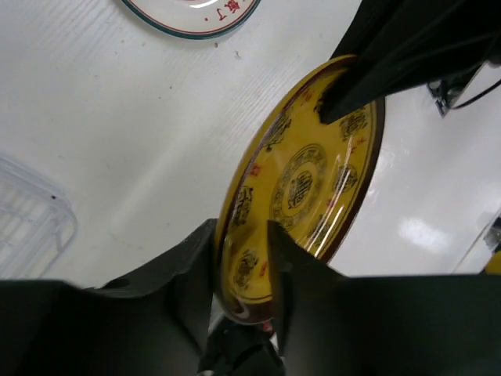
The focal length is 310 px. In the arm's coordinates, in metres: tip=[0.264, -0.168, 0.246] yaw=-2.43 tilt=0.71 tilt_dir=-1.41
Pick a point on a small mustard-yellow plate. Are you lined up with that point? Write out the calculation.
Small mustard-yellow plate: pixel (303, 175)
Spot straight below the gripper: (240, 225)
Error right in the image ≈ 0.047 m
Error up in the image ≈ 0.016 m
Image right, in the arm's axes = (cos(yaw), sin(yaw)) = (cos(-2.43), sin(-2.43)) = (-0.757, -0.653)
Image up, in the arm's axes = (-sin(yaw), cos(yaw)) = (0.653, -0.757)
Move = error right * image right + error up * image up = 0.047 * (-0.757, -0.653) + 0.016 * (0.653, -0.757) = (-0.025, -0.043) m
New position = tip + move = (0.264, -0.168) + (-0.025, -0.043) = (0.239, -0.211) m
Distance to move = sqrt((-0.025)^2 + (-0.043)^2) = 0.050 m
Lined up (within 0.02 m)? 0.050 >= 0.02, so no
